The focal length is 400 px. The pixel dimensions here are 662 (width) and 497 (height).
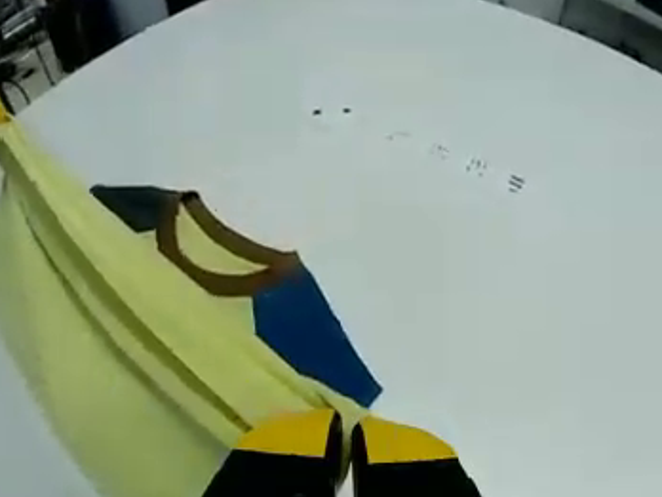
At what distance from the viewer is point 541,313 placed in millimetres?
279

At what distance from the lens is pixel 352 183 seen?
363 millimetres

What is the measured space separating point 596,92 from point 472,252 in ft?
1.385

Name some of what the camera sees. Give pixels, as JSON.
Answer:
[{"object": "cloth", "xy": [128, 324]}]

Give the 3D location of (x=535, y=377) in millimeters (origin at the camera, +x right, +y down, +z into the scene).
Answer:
(144, 93, 248)

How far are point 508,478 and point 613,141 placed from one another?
0.432 m

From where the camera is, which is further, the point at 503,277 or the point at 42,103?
the point at 42,103

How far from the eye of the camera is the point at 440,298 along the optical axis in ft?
0.951

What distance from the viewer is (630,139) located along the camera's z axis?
0.419 m

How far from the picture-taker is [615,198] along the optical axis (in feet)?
1.154

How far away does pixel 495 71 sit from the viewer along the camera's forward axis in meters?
0.505

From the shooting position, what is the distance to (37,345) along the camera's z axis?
9.38 inches

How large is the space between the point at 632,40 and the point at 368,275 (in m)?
2.407

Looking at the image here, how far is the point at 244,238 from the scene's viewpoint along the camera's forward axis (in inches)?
12.74

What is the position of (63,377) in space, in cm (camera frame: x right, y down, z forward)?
(-18.3, 9.1, 22.1)

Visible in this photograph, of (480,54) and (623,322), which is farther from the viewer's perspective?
(480,54)

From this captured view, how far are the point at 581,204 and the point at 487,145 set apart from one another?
0.119m

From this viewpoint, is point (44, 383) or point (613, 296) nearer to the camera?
point (44, 383)
